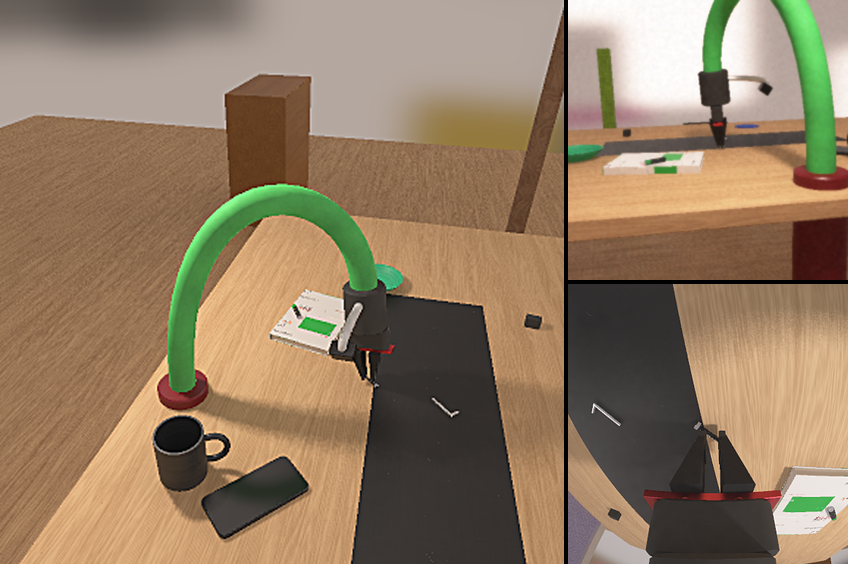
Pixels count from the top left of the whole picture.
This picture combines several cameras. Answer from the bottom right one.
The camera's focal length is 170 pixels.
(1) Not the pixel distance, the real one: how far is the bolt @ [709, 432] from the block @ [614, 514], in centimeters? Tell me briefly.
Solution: From the bolt @ [709, 432] to the block @ [614, 514] it is 40.2 centimeters.
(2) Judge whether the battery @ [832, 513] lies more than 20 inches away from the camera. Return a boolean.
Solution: false
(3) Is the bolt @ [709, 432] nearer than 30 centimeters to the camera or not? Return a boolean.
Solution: true
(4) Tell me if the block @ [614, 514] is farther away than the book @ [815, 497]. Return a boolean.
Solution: true
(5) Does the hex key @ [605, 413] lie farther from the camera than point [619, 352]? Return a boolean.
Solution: true
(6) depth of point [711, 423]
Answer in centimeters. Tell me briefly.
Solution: The depth of point [711, 423] is 17.0 centimeters.
